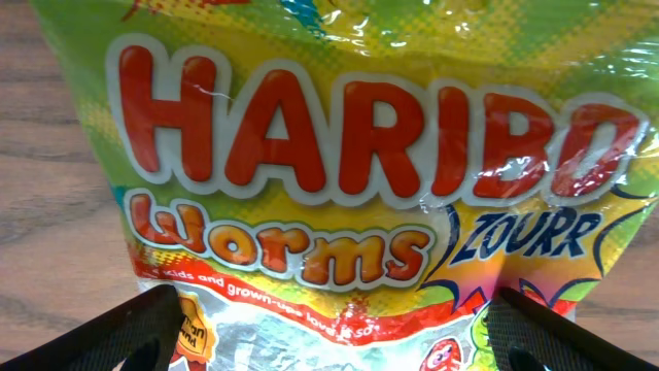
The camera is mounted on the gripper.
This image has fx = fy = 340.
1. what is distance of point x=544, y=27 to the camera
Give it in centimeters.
About 6.4 centimeters.
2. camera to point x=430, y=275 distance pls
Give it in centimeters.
About 7.8 centimeters.
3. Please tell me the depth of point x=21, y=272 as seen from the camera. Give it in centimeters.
About 10.8 centimeters.
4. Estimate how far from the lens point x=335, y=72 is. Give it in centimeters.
About 6.1 centimeters.
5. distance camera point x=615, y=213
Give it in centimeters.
About 7.6 centimeters.
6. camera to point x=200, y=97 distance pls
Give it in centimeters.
About 6.2 centimeters.
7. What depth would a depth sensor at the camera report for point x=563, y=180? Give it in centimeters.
About 7.1 centimeters.
